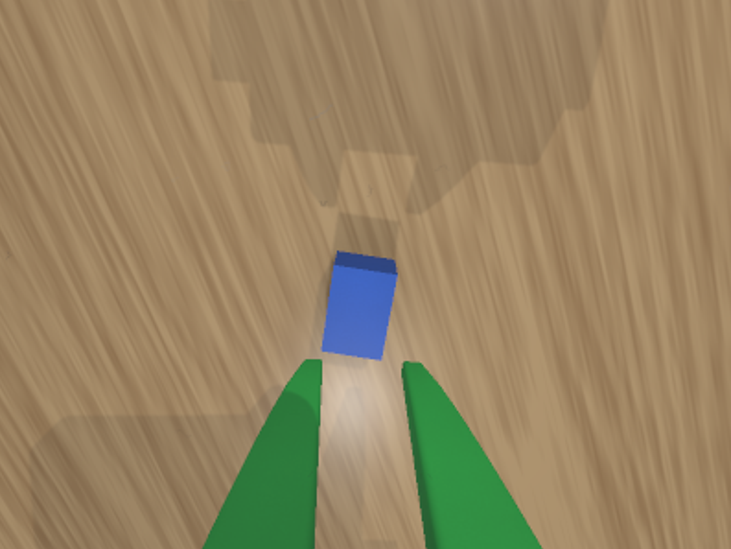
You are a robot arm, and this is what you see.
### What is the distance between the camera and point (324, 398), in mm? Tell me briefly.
Point (324, 398) sits 225 mm from the camera.

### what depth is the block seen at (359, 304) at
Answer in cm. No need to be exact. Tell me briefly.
Along the camera's viewing axis, the block seen at (359, 304) is 19 cm out.

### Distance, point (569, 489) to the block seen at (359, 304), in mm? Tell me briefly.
The 3D distance between point (569, 489) and the block seen at (359, 304) comes to 139 mm.

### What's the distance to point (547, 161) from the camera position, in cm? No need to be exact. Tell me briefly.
The camera is separated from point (547, 161) by 19 cm.

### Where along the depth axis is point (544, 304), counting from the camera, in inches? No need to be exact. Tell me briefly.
From the viewpoint of this photo, point (544, 304) is 8 in away.

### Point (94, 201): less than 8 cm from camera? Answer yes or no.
No

